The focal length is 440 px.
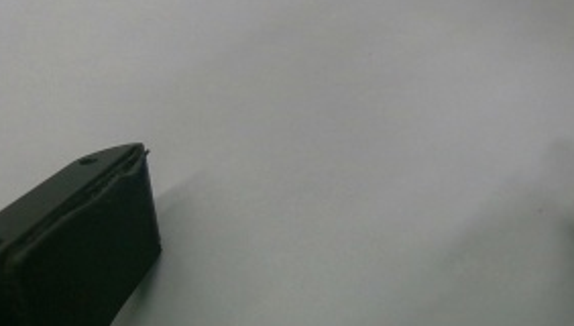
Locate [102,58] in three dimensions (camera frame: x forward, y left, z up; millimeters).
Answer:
(123, 48, 28)

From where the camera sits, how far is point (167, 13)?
12.7cm

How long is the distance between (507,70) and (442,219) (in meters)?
0.045

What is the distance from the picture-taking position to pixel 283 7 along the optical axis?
124 mm

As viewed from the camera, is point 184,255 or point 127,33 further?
point 127,33

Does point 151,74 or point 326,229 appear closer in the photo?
point 326,229

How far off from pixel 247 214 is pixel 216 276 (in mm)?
15

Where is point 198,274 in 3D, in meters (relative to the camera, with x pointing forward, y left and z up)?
(0.098, 0.019, -0.024)

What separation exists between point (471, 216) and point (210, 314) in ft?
0.198

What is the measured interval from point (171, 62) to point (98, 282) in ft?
0.215

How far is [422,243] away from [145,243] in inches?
2.22

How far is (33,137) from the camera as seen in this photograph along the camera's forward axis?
0.111 meters

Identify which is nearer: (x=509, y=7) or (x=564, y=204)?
(x=564, y=204)

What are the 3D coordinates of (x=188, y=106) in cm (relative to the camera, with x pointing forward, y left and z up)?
(11.5, 2.4, 1.4)

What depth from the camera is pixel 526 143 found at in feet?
0.329

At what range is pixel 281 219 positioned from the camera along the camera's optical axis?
0.329 feet

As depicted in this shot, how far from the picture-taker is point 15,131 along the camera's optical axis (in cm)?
11.6

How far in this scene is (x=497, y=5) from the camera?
117mm

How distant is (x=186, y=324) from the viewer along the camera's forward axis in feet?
0.308

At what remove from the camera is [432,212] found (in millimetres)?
96

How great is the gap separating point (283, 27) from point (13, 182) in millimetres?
73
